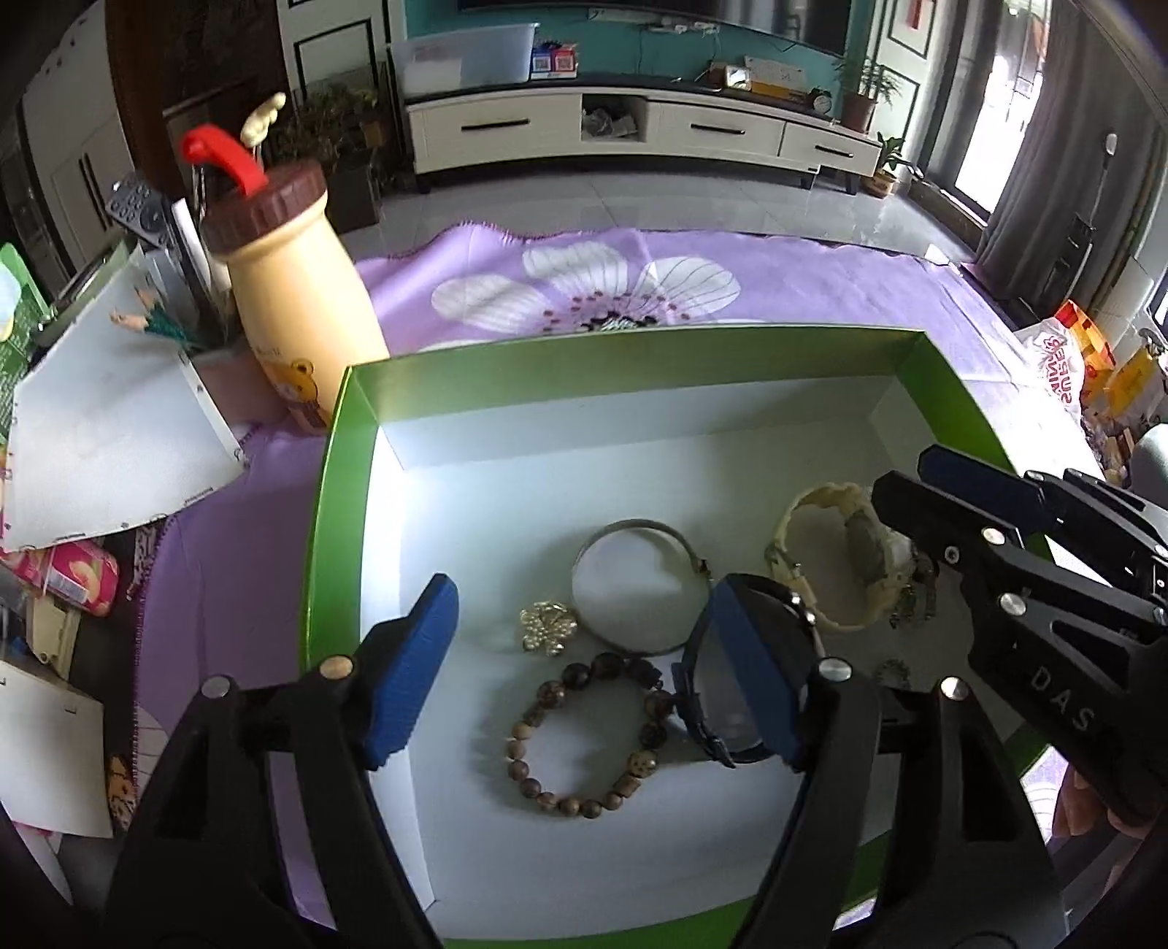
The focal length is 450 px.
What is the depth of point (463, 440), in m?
0.198
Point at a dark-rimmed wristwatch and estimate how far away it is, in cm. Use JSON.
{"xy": [720, 701], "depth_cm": 15.2}
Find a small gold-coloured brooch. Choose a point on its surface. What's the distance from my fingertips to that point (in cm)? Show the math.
Where the fingertips would meet: pixel (583, 579), depth ≈ 13.1 cm
Small gold-coloured brooch: pixel (548, 627), depth ≈ 16.0 cm
Forward = object depth - fingertip depth = 16.0 - 13.1 = 2.9 cm
Right of the fingertips ≈ -1.3 cm
Down from the fingertips ≈ 2.7 cm
Straight-line distance = sqrt(forward^2 + right^2 + down^2) = sqrt(2.9^2 + (-1.3)^2 + 2.7^2) = 4.2 cm
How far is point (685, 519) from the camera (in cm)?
19.9
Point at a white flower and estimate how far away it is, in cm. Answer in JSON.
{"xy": [691, 285], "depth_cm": 30.7}
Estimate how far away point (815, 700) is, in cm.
6.5
